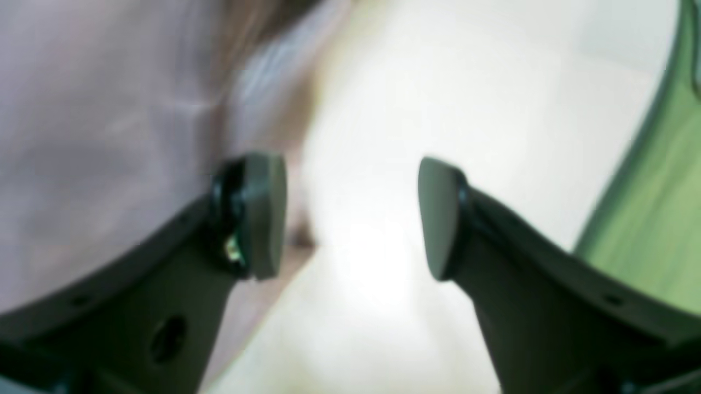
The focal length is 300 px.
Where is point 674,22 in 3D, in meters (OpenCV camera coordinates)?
(0.266, -0.144, 0.240)

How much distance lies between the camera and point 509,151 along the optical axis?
202 mm

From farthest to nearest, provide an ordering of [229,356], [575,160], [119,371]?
[575,160]
[229,356]
[119,371]

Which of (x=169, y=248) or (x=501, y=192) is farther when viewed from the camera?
(x=501, y=192)

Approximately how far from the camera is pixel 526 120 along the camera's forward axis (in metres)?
0.202

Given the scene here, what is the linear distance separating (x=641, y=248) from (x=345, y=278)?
0.972 ft

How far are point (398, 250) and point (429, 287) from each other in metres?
0.039

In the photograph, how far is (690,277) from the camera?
31.8 centimetres

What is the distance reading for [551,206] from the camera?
22.6 centimetres

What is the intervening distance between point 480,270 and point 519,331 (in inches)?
0.64

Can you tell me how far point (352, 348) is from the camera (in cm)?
18.8

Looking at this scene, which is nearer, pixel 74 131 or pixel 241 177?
pixel 241 177

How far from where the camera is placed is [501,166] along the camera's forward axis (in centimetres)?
20.2

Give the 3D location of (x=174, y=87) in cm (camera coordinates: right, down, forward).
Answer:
(-7.7, -4.8, 13.0)

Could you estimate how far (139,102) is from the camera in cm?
12.6

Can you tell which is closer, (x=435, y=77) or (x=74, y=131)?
(x=74, y=131)

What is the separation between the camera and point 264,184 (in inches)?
3.17

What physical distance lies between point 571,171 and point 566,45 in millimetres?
90

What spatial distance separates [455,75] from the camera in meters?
0.177

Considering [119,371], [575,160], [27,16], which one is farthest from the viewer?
[575,160]

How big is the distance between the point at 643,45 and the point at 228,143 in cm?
31.6

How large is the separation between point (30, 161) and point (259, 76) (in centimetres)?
9.7

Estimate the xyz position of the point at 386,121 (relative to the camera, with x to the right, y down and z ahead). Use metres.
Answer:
(0.019, -0.043, 0.167)
